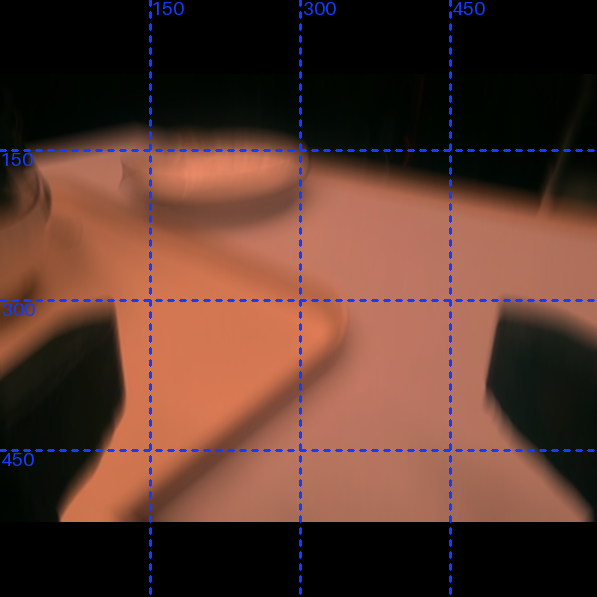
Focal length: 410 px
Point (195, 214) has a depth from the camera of 35.1 centimeters.
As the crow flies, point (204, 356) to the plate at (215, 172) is 30.3 centimeters.
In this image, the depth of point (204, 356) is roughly 19.5 centimeters.
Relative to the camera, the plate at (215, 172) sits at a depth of 44.3 centimeters.
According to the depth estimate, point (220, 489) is 14.0 centimeters from the camera.
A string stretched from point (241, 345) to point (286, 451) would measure 6.4 centimeters.
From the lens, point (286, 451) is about 15.5 centimeters away.
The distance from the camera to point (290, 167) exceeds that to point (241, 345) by 20.1 centimeters.
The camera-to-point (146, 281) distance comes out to 25.1 centimeters.
